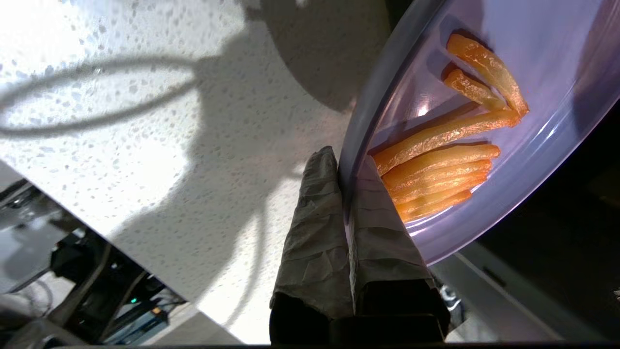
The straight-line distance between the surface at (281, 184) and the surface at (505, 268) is 19.5 cm.
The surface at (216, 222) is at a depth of 26.5 cm.
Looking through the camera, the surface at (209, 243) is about 27.1 cm away.
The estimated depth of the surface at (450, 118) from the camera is 15.7 cm.
